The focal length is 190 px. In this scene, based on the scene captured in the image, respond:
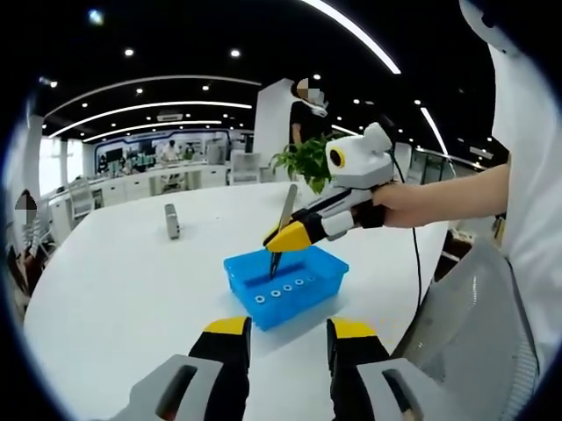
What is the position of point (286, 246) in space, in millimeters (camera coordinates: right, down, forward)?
(-5, 20, 200)

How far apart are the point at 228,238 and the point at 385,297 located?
1.271ft

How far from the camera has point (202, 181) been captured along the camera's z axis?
2.413 metres

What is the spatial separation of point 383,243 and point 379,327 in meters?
0.326

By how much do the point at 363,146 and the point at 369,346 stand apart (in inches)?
7.73

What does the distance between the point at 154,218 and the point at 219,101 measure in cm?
486.4

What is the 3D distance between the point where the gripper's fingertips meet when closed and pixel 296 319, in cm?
14.4

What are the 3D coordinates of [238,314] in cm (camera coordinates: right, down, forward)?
(-7.7, 12.4, 23.9)

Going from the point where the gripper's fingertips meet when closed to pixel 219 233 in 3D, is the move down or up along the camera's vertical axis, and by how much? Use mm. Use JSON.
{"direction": "up", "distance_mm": 44}

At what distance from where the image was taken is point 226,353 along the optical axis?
0.216 feet

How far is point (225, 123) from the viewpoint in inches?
171.93

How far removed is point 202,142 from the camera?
4339 millimetres

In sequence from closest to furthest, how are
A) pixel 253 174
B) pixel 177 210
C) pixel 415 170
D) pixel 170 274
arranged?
pixel 170 274 < pixel 177 210 < pixel 253 174 < pixel 415 170

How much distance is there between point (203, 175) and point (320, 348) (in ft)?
8.915

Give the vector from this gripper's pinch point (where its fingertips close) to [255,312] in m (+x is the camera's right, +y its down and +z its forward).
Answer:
(-0.047, 0.042, 0.087)

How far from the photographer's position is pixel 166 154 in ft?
13.003

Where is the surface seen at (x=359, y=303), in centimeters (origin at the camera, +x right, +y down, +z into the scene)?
(11.2, 12.4, 27.6)

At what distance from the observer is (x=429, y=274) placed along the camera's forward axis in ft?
1.147

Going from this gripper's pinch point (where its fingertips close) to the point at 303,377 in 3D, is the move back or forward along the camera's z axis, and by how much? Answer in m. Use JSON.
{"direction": "forward", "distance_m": 0.041}

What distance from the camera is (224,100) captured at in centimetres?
379.6

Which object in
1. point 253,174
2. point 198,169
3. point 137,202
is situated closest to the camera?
point 137,202

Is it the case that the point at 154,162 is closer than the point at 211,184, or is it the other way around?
the point at 211,184

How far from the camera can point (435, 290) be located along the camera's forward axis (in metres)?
0.282

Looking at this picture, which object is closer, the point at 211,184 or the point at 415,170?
the point at 211,184

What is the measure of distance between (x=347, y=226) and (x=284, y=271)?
186mm

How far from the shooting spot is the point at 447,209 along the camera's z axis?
0.176 m

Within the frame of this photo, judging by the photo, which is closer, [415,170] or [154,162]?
[154,162]
